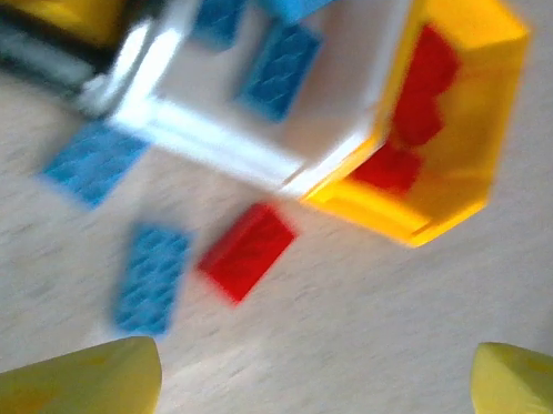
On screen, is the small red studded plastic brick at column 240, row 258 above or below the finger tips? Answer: The small red studded plastic brick at column 240, row 258 appears above the finger tips in the photo.
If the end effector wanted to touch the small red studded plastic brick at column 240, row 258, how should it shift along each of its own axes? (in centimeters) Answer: Measured from the fingertips in the gripper frame, the small red studded plastic brick at column 240, row 258 lies 5 centimeters left, 8 centimeters down and 16 centimeters forward.
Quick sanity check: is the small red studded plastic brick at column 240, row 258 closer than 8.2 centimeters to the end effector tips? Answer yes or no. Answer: No
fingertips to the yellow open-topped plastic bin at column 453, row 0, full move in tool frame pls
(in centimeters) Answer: 10 centimeters right, 6 centimeters up and 27 centimeters forward in the gripper frame.
